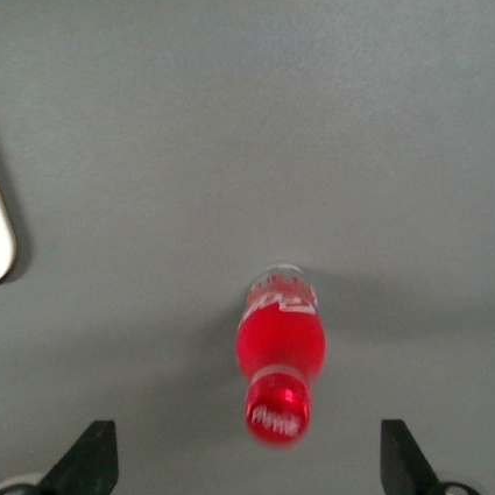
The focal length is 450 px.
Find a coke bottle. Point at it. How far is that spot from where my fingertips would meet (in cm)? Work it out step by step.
Where the fingertips would meet: pixel (243, 428), depth ≈ 15.5 cm
Coke bottle: pixel (281, 344), depth ≈ 21.3 cm
Ahead = object depth − fingertip depth = 21.3 − 15.5 = 5.8 cm
Right of the fingertips ≈ 1.4 cm
Down from the fingertips ≈ -2.0 cm
Total distance = √(ahead² + right² + down²) = √(5.8² + 1.4² + (-2.0)²) = 6.3 cm
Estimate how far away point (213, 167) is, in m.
0.33
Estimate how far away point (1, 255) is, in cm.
34.6
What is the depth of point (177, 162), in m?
0.33
